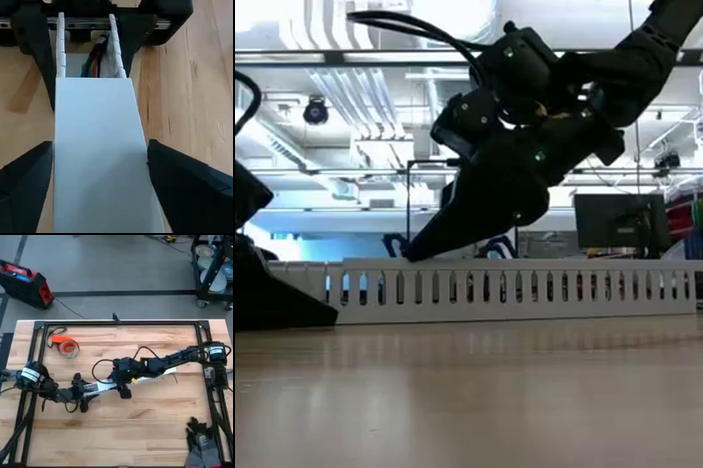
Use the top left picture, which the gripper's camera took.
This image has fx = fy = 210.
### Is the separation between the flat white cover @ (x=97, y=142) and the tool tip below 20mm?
yep

